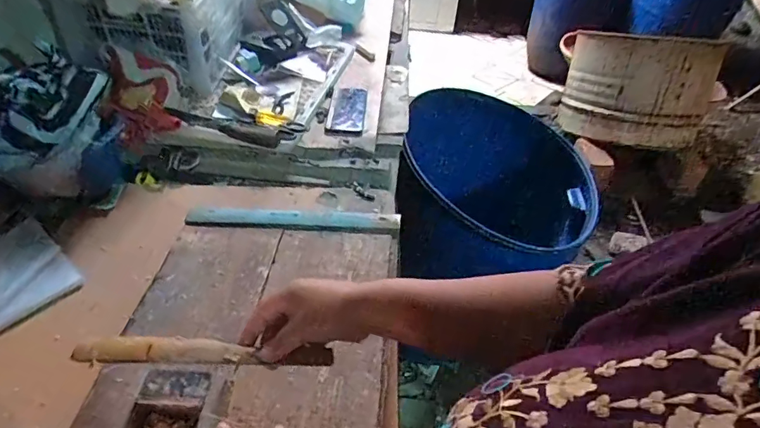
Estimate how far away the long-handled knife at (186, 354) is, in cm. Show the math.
Edges: (74, 349), (332, 352)
Physical span across the view ~ 23.0 cm
Apparent span = sqrt((332 - 74)**2 + (352 - 349)**2) = 258 px
Focal length ~ 460 px
Distance from the camera = focal length * physical span / apparent span = 460 * 23.0 / 258 = 41.0 cm
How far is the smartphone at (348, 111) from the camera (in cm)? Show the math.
Edges: (346, 87), (346, 135)
Physical span across the view ~ 10.1 cm
Apparent span = 135 - 87 = 48 px
Distance from the camera = focal length * physical span / apparent span = 460 * 10.1 / 48 = 96.8 cm
